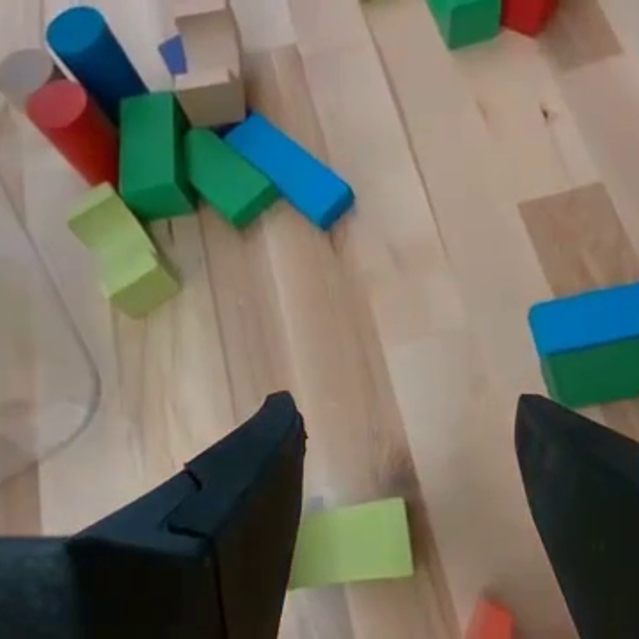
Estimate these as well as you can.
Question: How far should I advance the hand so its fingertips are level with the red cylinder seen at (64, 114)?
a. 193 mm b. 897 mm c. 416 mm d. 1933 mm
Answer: a

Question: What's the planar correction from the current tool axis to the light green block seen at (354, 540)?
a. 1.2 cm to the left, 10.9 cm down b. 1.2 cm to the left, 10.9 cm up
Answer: a

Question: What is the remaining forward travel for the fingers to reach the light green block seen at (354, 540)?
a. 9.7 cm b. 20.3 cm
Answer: a

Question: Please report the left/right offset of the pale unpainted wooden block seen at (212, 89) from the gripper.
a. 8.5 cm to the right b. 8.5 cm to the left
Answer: b

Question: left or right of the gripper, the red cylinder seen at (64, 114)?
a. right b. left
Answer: b

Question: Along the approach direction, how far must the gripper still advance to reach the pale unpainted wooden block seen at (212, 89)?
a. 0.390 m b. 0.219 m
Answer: b

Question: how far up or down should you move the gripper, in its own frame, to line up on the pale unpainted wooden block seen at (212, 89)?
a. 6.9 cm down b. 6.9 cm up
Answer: b

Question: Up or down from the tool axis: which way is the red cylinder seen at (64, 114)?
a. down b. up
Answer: b

